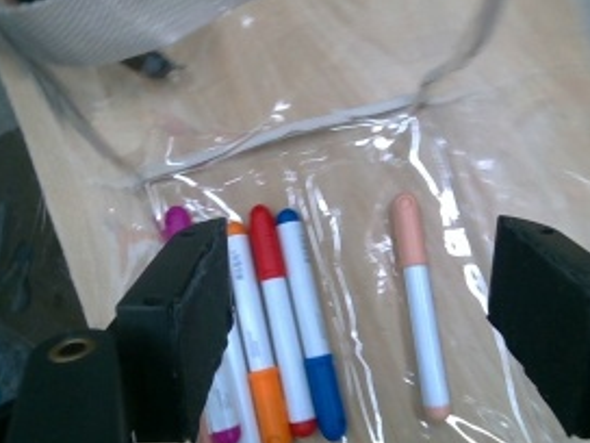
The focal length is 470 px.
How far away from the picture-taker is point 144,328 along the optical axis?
69 mm

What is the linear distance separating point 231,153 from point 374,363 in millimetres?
159

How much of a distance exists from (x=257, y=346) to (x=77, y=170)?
16.5 centimetres

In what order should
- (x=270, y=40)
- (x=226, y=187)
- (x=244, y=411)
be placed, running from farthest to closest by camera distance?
(x=270, y=40)
(x=226, y=187)
(x=244, y=411)

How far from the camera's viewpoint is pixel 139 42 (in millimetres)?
165

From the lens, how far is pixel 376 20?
1.104 feet

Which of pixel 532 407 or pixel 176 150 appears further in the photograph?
pixel 176 150

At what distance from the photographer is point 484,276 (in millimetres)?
290

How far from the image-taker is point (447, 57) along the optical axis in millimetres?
328

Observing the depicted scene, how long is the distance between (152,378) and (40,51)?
0.416ft

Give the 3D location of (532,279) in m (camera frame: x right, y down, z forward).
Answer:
(0.044, 0.011, 0.084)

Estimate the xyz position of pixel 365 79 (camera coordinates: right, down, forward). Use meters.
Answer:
(0.049, -0.099, 0.325)

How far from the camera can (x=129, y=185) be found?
309 mm

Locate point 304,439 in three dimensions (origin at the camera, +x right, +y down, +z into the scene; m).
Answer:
(0.006, 0.125, 0.270)

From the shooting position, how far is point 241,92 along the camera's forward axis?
0.326m

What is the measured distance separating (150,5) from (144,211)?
163mm

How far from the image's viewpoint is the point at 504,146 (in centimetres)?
31.1

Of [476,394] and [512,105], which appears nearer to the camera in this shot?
[476,394]

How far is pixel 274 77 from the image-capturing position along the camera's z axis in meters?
0.328

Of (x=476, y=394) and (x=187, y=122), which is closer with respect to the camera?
(x=476, y=394)

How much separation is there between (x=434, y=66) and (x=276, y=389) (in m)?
0.239

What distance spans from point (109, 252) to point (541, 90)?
1.017 ft

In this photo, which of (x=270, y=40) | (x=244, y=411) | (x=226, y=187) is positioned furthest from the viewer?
(x=270, y=40)
